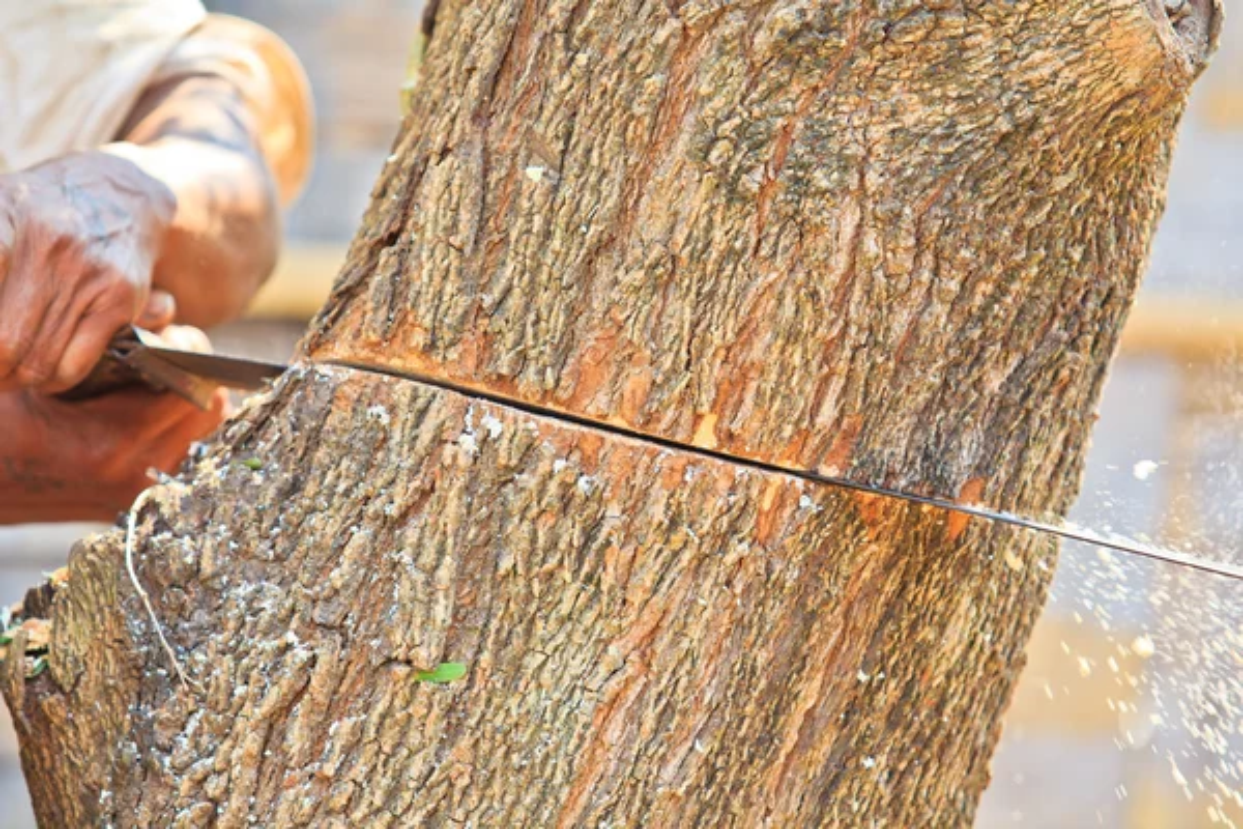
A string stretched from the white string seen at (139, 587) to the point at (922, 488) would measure 45 centimetres.
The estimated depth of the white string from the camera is 113 centimetres.
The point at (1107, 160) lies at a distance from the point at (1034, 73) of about 8 centimetres.
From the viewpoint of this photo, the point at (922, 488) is 113 centimetres away.
